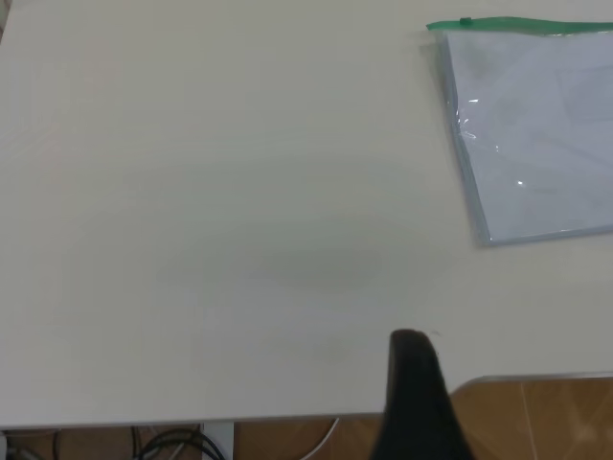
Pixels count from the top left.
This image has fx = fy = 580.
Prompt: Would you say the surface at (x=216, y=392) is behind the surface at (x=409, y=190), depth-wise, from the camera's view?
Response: No.

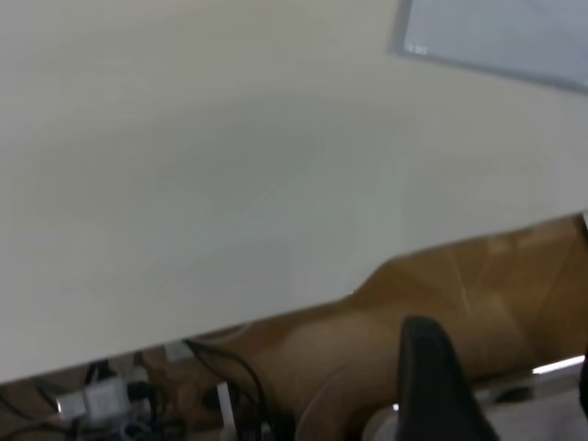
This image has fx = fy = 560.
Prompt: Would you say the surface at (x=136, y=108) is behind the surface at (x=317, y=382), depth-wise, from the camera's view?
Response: No.

